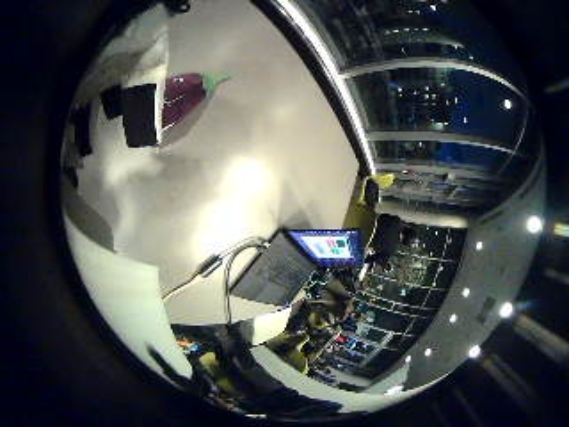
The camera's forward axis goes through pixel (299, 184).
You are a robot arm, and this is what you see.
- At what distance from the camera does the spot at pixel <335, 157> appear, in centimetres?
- 62.6 centimeters.
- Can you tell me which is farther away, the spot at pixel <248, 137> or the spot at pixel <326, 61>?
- The spot at pixel <326, 61>.
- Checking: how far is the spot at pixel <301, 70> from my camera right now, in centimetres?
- 39.7 centimeters.
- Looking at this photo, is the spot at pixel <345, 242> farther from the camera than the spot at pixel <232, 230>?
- Yes.
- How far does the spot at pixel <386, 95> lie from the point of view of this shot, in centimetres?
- 268.6 centimeters.
